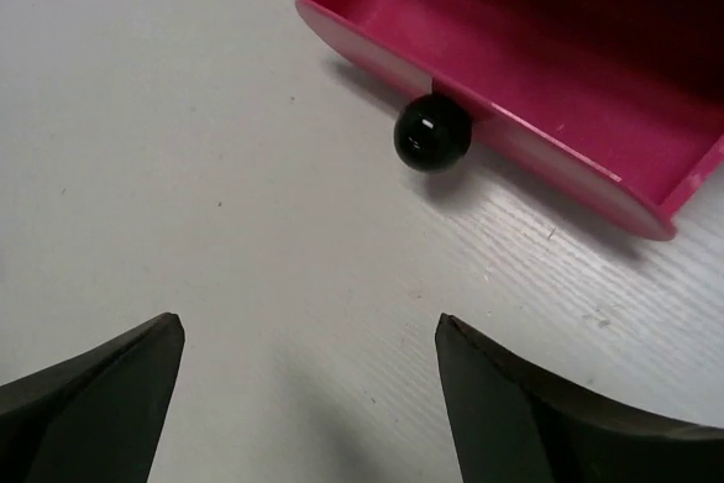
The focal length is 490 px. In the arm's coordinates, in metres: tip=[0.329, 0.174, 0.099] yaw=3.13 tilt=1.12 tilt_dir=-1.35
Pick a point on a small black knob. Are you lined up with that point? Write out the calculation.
Small black knob: pixel (434, 129)
Going straight down, the gripper lands at: (391, 339)
Gap right in the picture ≈ 0.032 m
Gap up in the picture ≈ 0.078 m
Picture right, in the arm's axes = (cos(yaw), sin(yaw)) = (cos(3.13), sin(3.13)) = (-1.000, 0.012)
Picture up, in the arm's axes = (-sin(yaw), cos(yaw)) = (-0.012, -1.000)
Move = gap right · picture right + gap up · picture up = 0.032 · (-1.000, 0.012) + 0.078 · (-0.012, -1.000) = (-0.033, -0.078) m
New position = tip + move = (0.329, 0.174) + (-0.033, -0.078) = (0.296, 0.096) m
Distance to move = √((-0.033)² + (-0.078)²) = 0.085 m
Lined up (within 0.02 m)? 0.085 ≥ 0.02, so no
